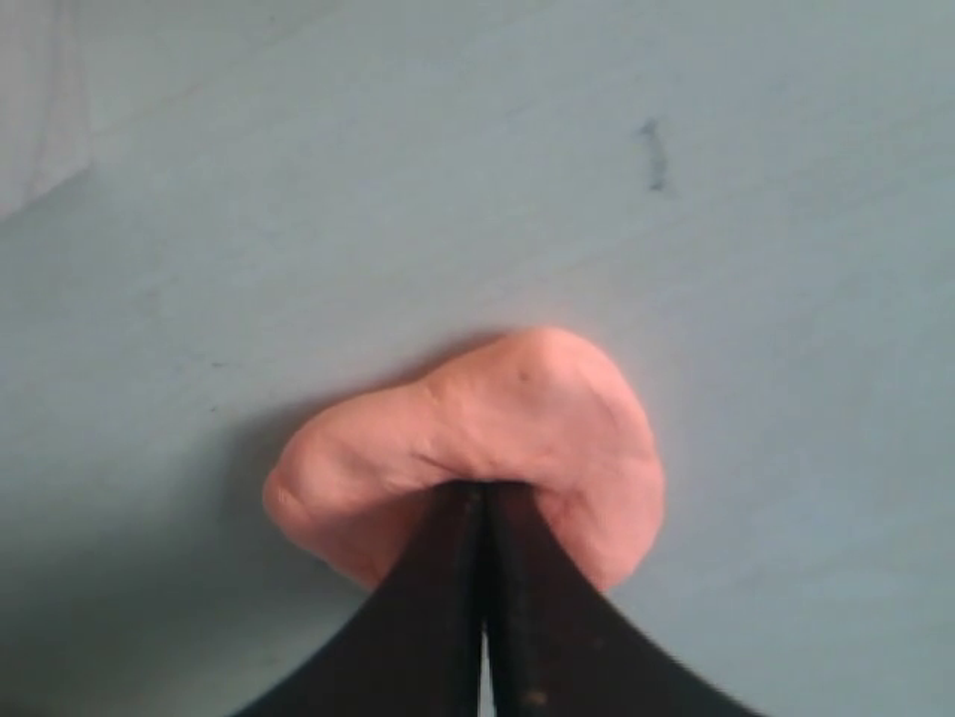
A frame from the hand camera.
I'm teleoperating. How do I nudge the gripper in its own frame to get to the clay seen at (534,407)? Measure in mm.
7 mm right, then 24 mm up, then 1 mm back
